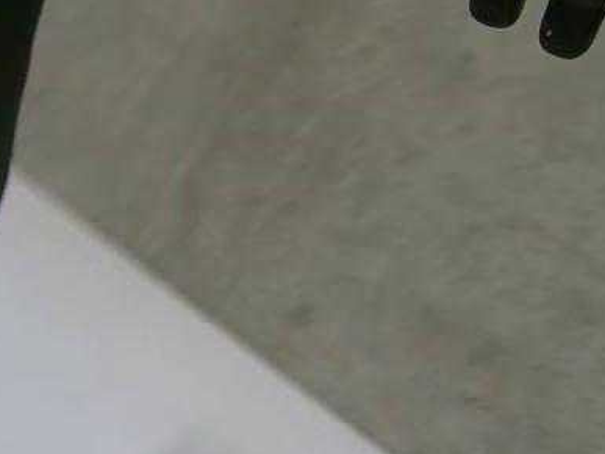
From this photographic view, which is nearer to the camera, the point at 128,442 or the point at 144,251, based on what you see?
the point at 128,442

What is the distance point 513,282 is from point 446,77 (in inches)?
8.72

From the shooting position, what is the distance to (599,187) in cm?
59.8

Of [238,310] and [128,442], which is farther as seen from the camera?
[238,310]

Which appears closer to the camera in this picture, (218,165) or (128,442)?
(128,442)

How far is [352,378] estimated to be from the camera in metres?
0.694

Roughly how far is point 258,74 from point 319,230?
7.30 inches

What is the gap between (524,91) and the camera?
60.5cm

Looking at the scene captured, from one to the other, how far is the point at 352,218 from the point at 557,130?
226mm

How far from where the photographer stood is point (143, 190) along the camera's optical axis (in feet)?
2.394

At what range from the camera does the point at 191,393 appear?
1.987 ft

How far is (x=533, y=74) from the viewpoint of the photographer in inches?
23.65

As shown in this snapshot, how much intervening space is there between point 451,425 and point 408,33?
1.373 feet

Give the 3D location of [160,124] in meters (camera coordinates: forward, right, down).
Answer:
(0.713, -0.165, -0.119)

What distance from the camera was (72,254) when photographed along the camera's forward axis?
680 millimetres

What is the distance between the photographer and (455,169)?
2.081 feet

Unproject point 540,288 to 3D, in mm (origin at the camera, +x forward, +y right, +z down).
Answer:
(628, 242, 63)

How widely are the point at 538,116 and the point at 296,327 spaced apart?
1.127 ft

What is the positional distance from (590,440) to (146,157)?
1.875 feet

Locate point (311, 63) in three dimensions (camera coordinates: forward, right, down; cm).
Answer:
(65.8, 1.0, -17.7)

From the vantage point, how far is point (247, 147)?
0.690m
